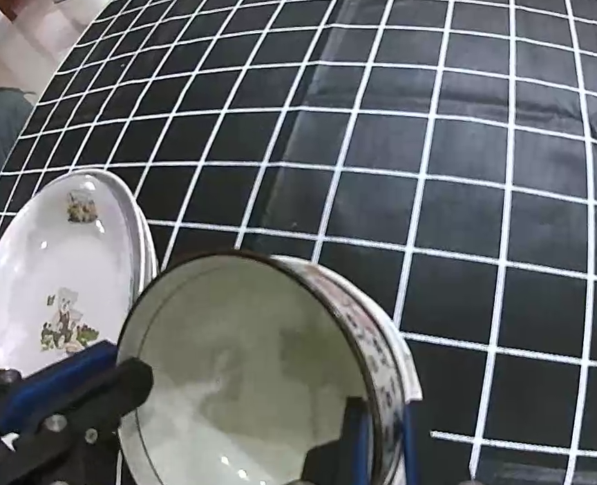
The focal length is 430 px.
- What's the spatial distance between the bowl @ 244,377 and the surface at 307,16?
- 303 mm
- Could you estimate how far the surface at 284,213 is from the camera?
- 250 mm
- distance camera the surface at 35,164
- 370 mm
